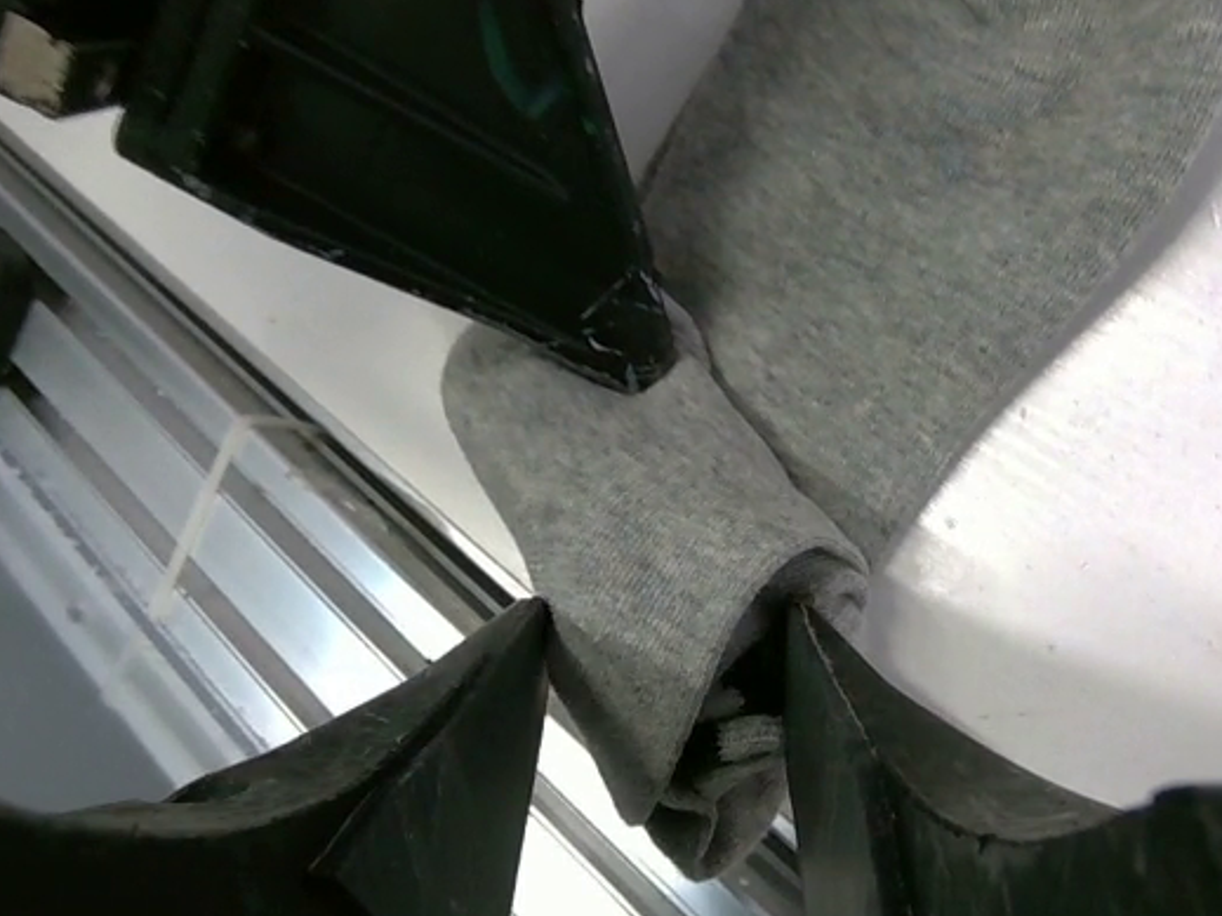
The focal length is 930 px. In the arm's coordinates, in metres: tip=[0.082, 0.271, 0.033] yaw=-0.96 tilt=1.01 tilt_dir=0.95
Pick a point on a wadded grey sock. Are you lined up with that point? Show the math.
Wadded grey sock: pixel (928, 142)
Going straight down, the gripper lands at: (662, 627)
Offset right in the image ≈ 0.038 m
Offset up in the image ≈ 0.081 m
Image right, in the arm's axes = (cos(yaw), sin(yaw)) = (cos(-0.96), sin(-0.96)) = (0.574, -0.819)
Image up, in the arm's axes = (-sin(yaw), cos(yaw)) = (0.819, 0.574)
Move = offset right * image right + offset up * image up = 0.038 * (0.574, -0.819) + 0.081 * (0.819, 0.574) = (0.088, 0.015) m
New position = tip + move = (0.082, 0.271) + (0.088, 0.015) = (0.170, 0.286) m
Length of the move = sqrt(0.088^2 + 0.015^2) = 0.089 m
Lined up (within 0.02 m)? 0.089 >= 0.02, so no
